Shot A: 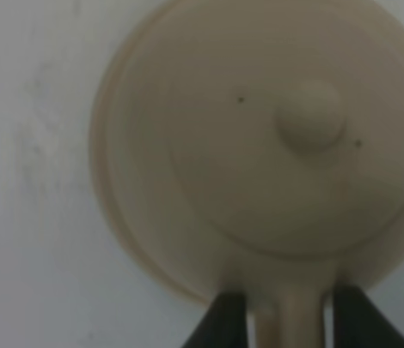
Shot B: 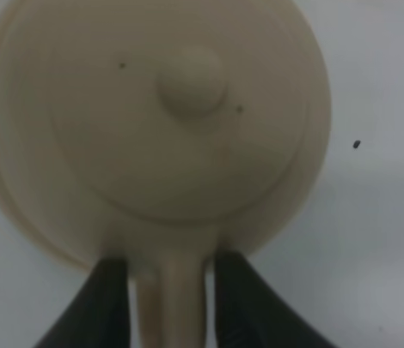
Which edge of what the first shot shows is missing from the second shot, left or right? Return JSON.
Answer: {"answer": "left"}
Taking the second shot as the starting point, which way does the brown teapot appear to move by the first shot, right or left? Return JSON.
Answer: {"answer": "right"}
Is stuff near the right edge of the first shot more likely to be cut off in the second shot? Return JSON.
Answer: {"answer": "no"}
